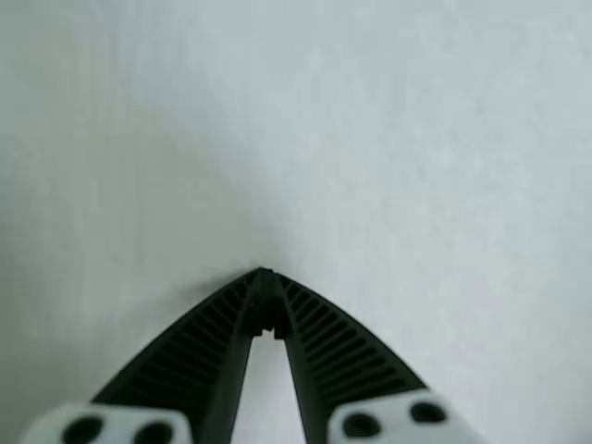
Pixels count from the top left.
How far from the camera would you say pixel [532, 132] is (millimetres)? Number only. 123
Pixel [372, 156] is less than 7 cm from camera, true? no
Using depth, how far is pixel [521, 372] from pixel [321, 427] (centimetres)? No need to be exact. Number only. 9
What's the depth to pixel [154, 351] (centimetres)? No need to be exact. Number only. 9
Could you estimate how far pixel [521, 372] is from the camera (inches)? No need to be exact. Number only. 5
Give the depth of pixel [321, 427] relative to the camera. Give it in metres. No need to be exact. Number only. 0.08
